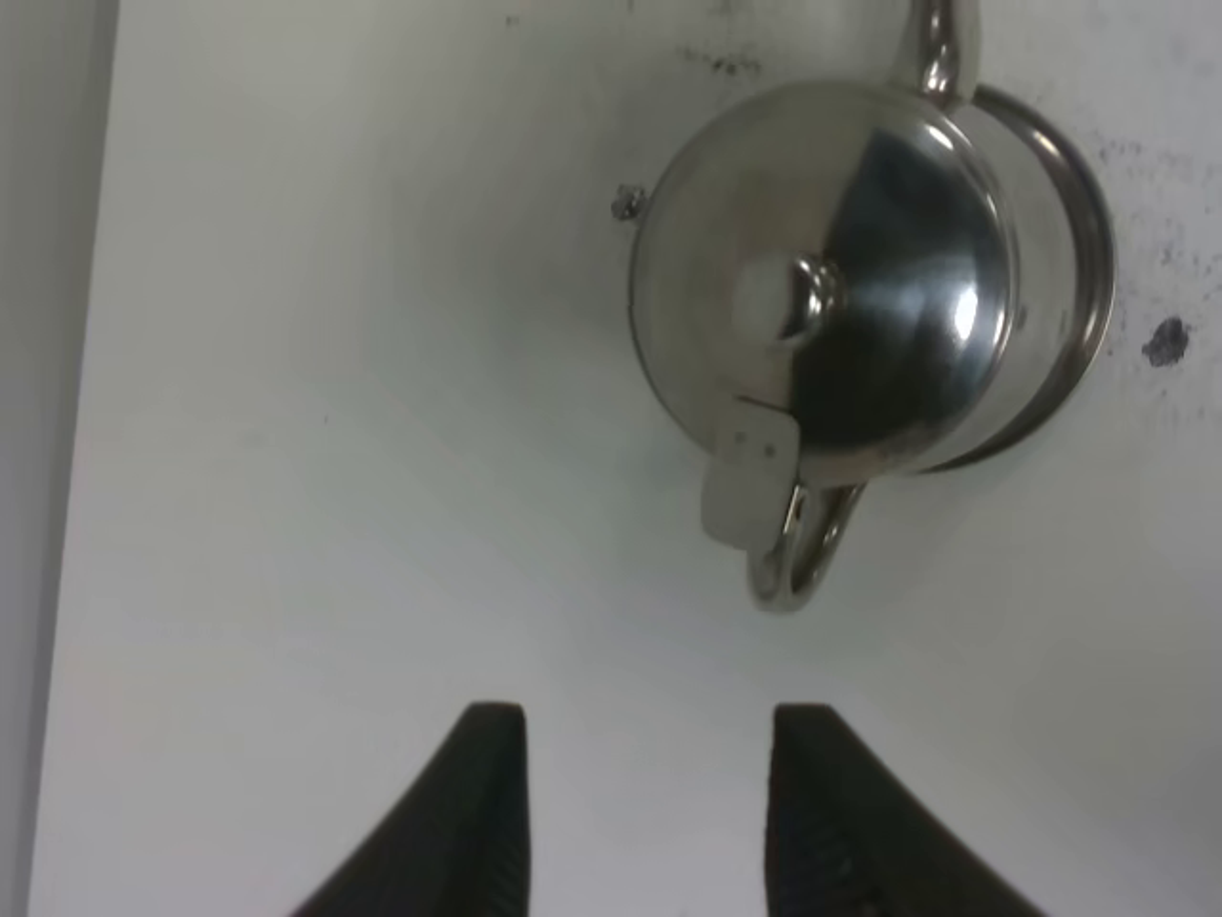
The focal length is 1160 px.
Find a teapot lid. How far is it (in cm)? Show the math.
Position in the image: (825, 262)
Edges: (642, 223), (1009, 329)
Apparent size = √((1009 - 642)² + (329 - 223)²) = 382 px
True size ≈ 7.3 cm
Distance = focal length × true size / apparent size = 1160 × 7.3 / 382 = 22.2 cm
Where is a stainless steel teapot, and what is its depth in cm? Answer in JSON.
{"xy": [875, 266], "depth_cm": 20.8}
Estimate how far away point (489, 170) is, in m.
0.36
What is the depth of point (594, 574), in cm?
37.2
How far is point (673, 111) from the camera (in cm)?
32.6
